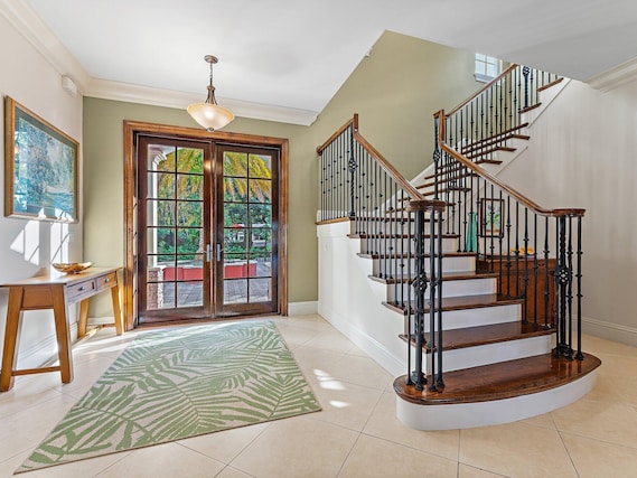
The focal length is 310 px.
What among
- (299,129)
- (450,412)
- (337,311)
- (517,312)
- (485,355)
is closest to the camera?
(450,412)

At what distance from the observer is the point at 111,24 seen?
258 centimetres

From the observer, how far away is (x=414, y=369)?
2.05 metres

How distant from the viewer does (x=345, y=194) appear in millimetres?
4098

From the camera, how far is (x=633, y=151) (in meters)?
2.94

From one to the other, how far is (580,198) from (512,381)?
265cm

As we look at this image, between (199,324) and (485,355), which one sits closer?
(485,355)

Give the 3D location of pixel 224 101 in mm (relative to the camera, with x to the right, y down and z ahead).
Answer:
(-1167, -1720, 3936)

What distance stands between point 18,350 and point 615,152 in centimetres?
568

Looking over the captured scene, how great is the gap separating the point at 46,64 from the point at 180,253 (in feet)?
7.12

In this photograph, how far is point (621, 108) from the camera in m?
3.03

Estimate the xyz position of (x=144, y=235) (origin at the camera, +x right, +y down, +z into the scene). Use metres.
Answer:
(-2.11, -0.04, 3.88)

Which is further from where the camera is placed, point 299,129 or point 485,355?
point 299,129

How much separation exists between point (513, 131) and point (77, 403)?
5.54 m

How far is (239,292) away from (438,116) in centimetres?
328

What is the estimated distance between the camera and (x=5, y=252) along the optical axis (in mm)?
2366

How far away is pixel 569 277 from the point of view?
7.38 feet

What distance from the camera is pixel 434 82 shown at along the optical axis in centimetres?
522

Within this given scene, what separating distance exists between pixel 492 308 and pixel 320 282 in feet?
7.42

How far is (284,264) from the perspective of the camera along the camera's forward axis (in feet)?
13.9

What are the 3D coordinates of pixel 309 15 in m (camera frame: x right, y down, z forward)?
(-0.06, -1.69, 2.36)

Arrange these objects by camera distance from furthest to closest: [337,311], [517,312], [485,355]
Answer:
1. [337,311]
2. [517,312]
3. [485,355]

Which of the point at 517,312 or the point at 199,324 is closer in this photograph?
the point at 517,312
